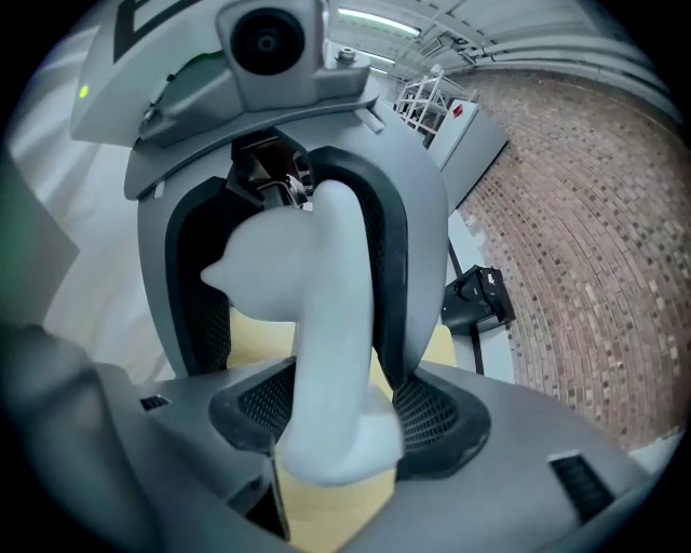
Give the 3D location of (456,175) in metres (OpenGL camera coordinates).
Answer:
(1.380, 1.278, -1.613)

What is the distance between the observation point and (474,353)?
129.6cm

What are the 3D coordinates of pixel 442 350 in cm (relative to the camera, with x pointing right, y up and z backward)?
(26.7, -19.9, -39.2)

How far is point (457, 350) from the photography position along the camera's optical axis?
1.297m

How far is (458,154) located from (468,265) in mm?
1317

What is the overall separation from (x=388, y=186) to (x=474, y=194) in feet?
8.505

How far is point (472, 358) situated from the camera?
1274 millimetres

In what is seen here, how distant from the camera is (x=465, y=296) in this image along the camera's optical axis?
3.884 feet

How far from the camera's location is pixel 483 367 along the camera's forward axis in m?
1.166

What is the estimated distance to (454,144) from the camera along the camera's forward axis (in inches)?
52.25

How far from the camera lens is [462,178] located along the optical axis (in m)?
1.630

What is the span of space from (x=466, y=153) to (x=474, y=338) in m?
2.062

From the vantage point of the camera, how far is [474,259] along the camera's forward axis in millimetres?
1631

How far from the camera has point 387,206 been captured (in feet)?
0.243

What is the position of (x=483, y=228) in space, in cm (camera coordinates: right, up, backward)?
(163.1, 58.9, -155.9)

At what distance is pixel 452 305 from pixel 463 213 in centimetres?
142.8
